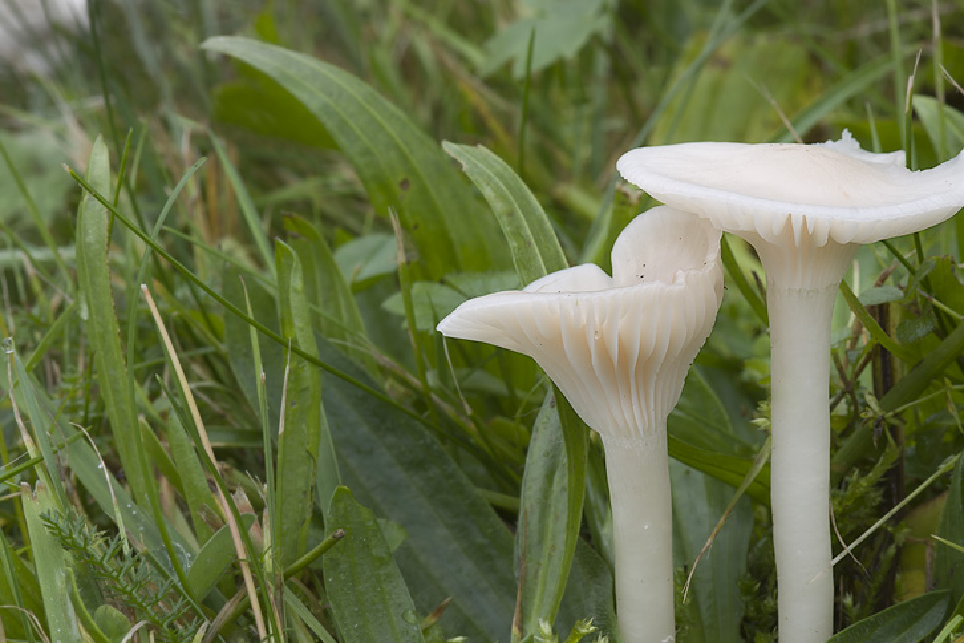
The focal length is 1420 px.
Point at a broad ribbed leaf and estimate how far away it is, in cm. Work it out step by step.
Pixel: (426, 512)
Endpoints: (325, 358), (506, 637)
Apparent span = √((506 - 325)² + (637 - 358)²) = 333 px
True span ≈ 4.6 cm
Distance = focal length · true span / apparent span = 1420 · 4.6 / 333 = 19.6 cm
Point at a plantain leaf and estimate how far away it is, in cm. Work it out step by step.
Pixel: (296, 415)
Endpoints: (291, 561), (296, 255)
Apparent span = √((296 - 291)² + (561 - 255)²) = 306 px
True span ≈ 4.0 cm
Distance = focal length · true span / apparent span = 1420 · 4.0 / 306 = 18.6 cm
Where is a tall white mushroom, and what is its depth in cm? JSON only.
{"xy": [801, 306], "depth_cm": 16.1}
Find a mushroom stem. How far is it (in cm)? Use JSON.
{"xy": [802, 468], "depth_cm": 16.5}
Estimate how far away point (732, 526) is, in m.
0.193
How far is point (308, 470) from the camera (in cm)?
18.6
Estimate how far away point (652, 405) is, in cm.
16.5
